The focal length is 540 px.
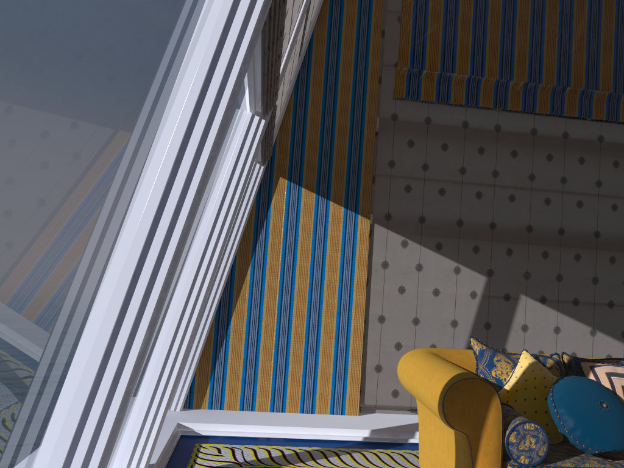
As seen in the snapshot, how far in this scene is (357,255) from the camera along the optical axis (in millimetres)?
4708

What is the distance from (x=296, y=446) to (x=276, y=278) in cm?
137

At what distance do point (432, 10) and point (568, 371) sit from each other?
3.23m

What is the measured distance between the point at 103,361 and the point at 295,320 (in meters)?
3.13

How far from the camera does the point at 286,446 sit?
3.98 metres

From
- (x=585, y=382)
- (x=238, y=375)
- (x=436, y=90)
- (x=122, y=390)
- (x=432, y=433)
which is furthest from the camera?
(x=436, y=90)

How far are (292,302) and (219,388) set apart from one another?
36.6 inches

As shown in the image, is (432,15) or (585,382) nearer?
(585,382)

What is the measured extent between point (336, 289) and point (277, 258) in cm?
58

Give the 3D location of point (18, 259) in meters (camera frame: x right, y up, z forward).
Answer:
(-11.37, -0.75, 20.14)

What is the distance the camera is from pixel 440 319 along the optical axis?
189 inches

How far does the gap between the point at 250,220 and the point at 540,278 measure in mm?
2662

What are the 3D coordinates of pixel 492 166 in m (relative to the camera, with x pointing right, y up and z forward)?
(1.54, 0.67, 4.93)

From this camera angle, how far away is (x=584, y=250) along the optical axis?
4987mm

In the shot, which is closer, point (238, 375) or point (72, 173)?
point (238, 375)

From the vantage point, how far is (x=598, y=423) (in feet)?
8.92

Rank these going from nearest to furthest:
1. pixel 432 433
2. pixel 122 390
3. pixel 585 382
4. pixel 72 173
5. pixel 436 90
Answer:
pixel 122 390 → pixel 585 382 → pixel 432 433 → pixel 436 90 → pixel 72 173

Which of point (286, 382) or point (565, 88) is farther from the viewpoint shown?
point (565, 88)

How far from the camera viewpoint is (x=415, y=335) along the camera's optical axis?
476cm

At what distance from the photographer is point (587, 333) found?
16.2ft

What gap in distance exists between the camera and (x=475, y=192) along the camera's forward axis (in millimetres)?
4896

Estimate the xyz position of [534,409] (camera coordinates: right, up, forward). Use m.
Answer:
(1.17, -0.94, 2.99)

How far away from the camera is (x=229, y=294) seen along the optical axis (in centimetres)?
456
